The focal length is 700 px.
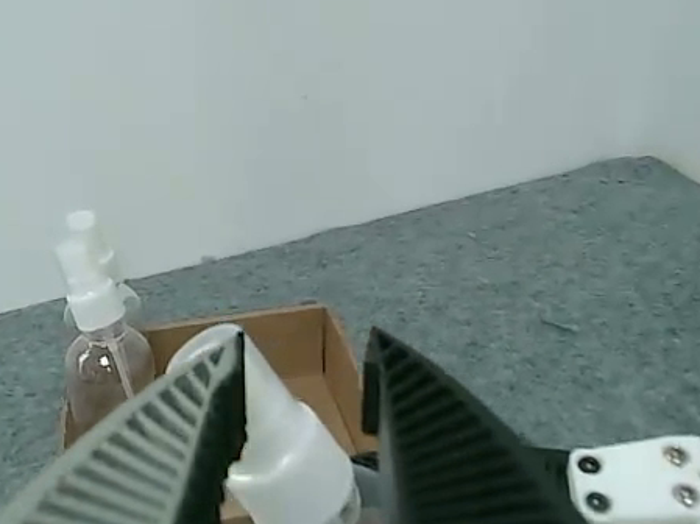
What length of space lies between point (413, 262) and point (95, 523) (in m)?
0.408

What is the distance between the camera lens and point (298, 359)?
42.7 cm

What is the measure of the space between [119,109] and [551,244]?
0.332 m

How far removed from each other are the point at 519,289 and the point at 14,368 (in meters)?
0.334

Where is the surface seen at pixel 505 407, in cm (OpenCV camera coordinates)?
(8.3, 7.8, 38.5)

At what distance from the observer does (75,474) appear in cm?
9.2

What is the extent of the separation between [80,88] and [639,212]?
424mm

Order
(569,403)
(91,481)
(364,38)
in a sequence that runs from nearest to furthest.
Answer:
(91,481), (569,403), (364,38)

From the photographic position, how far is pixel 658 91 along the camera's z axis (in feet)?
2.311

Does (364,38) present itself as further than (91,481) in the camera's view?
Yes

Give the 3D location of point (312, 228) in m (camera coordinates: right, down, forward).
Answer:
(-0.033, -0.030, 0.623)

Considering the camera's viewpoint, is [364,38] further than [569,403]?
Yes

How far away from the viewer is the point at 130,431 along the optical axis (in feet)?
0.328

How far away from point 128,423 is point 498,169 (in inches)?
24.09

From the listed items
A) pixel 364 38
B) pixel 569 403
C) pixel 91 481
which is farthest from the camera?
pixel 364 38

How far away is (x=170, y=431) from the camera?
0.327ft

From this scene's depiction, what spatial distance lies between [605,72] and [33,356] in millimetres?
560

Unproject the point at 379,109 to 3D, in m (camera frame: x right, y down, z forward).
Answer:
(0.026, -0.132, 0.607)

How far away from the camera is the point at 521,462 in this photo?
0.100 metres

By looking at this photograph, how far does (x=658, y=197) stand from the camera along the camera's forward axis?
0.558 m

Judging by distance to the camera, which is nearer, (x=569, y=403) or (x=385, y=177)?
(x=569, y=403)

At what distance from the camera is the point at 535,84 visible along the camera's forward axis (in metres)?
0.655

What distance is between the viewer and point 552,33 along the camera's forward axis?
0.635m
